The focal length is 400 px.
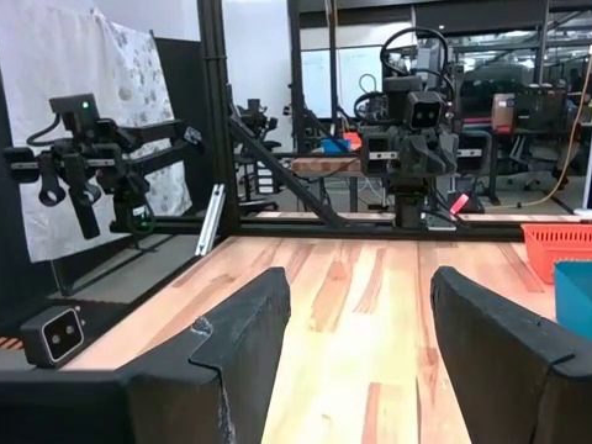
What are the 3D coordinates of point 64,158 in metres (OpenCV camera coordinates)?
(-0.407, -0.113, 0.738)

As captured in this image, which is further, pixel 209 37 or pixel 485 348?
pixel 209 37

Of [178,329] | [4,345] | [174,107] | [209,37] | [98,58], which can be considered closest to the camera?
[178,329]

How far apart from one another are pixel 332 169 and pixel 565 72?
10.949 ft

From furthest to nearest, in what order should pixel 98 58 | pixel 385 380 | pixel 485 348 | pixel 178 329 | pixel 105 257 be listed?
1. pixel 105 257
2. pixel 98 58
3. pixel 178 329
4. pixel 385 380
5. pixel 485 348

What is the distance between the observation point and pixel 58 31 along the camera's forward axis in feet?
8.892

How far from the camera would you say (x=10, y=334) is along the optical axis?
2255 millimetres

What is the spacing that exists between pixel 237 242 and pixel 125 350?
1.185 ft

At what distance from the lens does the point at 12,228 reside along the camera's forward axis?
248.9 cm

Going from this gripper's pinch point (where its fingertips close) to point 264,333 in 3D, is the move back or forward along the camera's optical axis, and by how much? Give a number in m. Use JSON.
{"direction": "back", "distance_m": 0.027}

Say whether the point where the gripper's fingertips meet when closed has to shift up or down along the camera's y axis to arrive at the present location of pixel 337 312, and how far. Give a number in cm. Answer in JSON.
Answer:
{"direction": "down", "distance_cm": 9.6}

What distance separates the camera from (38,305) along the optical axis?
2.604 metres

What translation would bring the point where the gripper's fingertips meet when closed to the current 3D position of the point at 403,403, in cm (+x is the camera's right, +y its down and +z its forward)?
(7.5, 14.1, 23.5)

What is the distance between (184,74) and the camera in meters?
4.002

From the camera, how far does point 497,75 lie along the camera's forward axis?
3.813 m

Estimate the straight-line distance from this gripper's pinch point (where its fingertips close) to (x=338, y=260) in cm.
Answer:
56.8

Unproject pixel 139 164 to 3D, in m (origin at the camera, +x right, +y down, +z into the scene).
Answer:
(-0.322, -0.120, 0.859)

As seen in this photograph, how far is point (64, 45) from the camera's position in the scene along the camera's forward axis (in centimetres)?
274.5

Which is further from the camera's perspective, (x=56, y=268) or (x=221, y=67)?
(x=56, y=268)

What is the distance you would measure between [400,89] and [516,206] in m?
3.389

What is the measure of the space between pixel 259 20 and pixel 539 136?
2.809 m

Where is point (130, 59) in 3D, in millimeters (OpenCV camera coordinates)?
(-1328, -1307, 3312)

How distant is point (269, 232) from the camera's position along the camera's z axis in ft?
2.680

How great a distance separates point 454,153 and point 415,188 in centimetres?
16.8

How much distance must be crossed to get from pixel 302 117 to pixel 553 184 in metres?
3.027

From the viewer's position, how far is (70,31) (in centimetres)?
278.9

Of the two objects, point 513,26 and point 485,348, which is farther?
point 513,26
